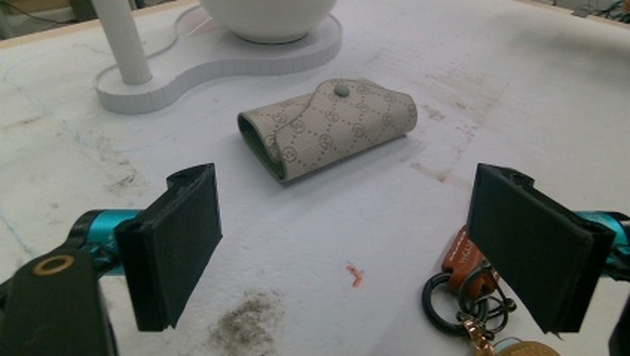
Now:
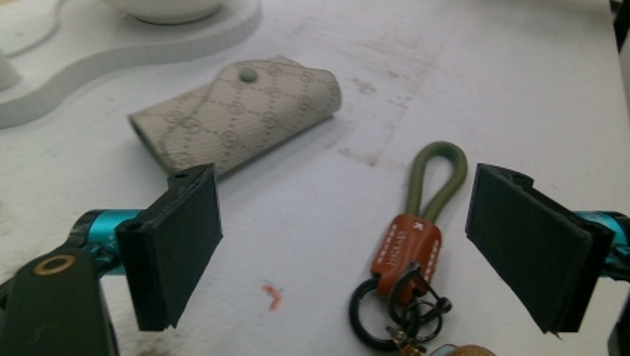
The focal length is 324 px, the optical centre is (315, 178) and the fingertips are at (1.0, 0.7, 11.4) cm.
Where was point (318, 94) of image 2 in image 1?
[399, 113]
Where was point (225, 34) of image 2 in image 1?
[312, 56]
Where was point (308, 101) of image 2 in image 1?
[390, 118]
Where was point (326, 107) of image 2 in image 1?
[403, 126]
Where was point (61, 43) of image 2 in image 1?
[180, 52]
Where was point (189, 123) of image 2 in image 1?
[295, 124]
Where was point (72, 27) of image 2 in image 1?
[187, 40]
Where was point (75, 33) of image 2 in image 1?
[190, 45]
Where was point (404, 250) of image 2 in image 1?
[473, 253]
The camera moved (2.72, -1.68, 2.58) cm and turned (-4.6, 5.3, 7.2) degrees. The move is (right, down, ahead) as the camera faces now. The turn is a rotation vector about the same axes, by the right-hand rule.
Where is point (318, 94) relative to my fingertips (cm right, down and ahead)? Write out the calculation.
Match in image 1: (399, 113)
Lens distortion: small
Without the rotation = (399, 113) rotated by (4.6, -5.3, -7.2) degrees = (359, 79)
Disparity in x = 359 - 318 = 41 px
Pixels from centre = 359 - 315 = 44 px
Depth = (focal length · move right - pixels from centre · move ahead) / disparity = (324 · 2.72 - 44 · 2.58) / 41 = (881.28 - 113.52) / 41 = 767.76 / 41 = 18.7 cm
Right of the camera = (x - centre x) · depth / focal length = (318 - 315) · 18.7 / 324 = 0.2 cm
Down from the camera = (y - centre y) · depth / focal length = (94 - 178) · 18.7 / 324 = -4.8 cm
From the fingertips = (right, down, depth) - fingertips = (0.2, -4.8, 18.7) - (1.0, 0.7, 11.4) = (-0.8, -5.5, 7.3) cm
If I closed now, would that point be between the fingertips? no
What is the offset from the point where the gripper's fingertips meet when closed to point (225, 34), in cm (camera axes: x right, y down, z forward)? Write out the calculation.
Match in image 1: (312, 56)
Lens distortion: small
Without the rotation = (312, 56) rotated by (4.6, -5.3, -7.2) degrees = (264, 28)
Disparity in x = 264 - 225 = 39 px
Pixels from centre = 264 - 315 = -51 px
Depth = (focal length · move right - pixels from centre · move ahead) / disparity = (324 · 2.72 - (-51) · 2.58) / 39 = (881.28 - (-131.58)) / 39 = 1012.86 / 39 = 26.0 cm
Right of the camera = (x - centre x) · depth / focal length = (225 - 315) · 26.0 / 324 = -7.2 cm
Down from the camera = (y - centre y) · depth / focal length = (34 - 178) · 26.0 / 324 = -11.6 cm
From the fingertips = (right, down, depth) - fingertips = (-7.2, -11.6, 26.0) - (1.0, 0.7, 11.4) = (-8.2, -12.3, 14.6) cm
If I closed now, would that point be between the fingertips? no
